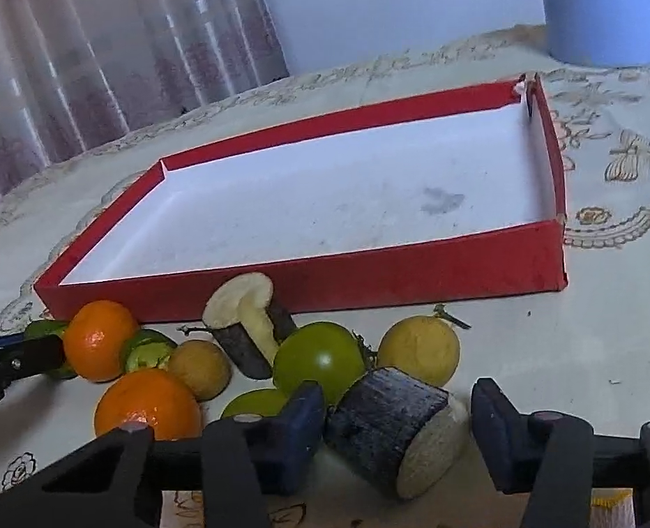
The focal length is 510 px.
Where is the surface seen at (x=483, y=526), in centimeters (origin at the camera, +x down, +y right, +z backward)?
(7.5, 4.3, -13.0)

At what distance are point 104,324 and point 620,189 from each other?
285mm

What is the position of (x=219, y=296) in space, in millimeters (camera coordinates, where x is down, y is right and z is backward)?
(14, -47, -230)

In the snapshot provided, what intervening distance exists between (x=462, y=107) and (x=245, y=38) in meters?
1.20

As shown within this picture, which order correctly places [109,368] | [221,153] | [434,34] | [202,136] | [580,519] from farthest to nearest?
1. [434,34]
2. [202,136]
3. [221,153]
4. [109,368]
5. [580,519]

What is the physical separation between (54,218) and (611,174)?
56.5cm

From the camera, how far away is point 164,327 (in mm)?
282

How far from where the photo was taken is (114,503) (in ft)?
0.22

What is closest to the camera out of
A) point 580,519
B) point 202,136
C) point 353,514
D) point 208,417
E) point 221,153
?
point 580,519

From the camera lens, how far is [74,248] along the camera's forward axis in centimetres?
34.9

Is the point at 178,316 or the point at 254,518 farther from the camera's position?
the point at 178,316

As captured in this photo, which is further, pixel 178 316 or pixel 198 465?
pixel 178 316

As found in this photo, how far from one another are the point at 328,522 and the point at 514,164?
9.46 inches

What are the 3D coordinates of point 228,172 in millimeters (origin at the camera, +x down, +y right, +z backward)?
(-77, -82, -432)

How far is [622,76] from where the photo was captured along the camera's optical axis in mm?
391

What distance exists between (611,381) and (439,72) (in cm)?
44.9

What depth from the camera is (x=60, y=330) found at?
0.865 feet

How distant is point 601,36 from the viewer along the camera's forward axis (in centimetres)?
40.9

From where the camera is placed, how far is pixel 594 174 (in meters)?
0.27

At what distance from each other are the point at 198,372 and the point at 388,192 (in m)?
0.17

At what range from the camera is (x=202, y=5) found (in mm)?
1245

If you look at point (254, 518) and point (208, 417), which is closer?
point (254, 518)

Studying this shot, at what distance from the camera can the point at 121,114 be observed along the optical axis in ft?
3.56
